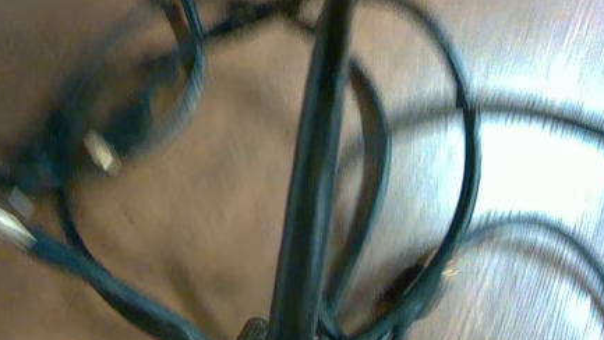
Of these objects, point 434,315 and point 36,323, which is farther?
point 434,315

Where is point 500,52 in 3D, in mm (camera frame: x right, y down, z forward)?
(103, -61, 241)

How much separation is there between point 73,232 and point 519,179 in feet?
0.66

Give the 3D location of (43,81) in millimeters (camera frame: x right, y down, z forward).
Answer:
(-115, -40, 198)

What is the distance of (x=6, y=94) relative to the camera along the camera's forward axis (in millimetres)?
193

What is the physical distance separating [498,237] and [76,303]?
0.18m

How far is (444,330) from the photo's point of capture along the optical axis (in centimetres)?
18.9

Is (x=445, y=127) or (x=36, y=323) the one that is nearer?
(x=36, y=323)

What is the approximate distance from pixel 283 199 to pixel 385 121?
0.205ft

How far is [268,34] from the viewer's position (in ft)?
0.73

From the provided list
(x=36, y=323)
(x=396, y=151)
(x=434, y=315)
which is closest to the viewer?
(x=36, y=323)

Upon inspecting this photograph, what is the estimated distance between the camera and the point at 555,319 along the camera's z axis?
198 millimetres

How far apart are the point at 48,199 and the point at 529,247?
8.27 inches

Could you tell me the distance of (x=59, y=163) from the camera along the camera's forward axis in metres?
0.19

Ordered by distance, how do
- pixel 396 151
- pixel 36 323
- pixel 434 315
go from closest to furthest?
pixel 36 323 → pixel 434 315 → pixel 396 151

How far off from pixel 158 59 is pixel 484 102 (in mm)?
160

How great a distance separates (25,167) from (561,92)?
0.845 feet

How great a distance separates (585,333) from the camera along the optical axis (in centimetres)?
19.8

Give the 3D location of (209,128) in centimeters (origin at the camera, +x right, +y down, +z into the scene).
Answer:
(-4.1, -1.8, 20.2)

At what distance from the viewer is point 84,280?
6.83 inches

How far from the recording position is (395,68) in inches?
8.96

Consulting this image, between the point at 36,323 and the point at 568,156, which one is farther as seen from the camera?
the point at 568,156

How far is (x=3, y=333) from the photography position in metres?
0.16
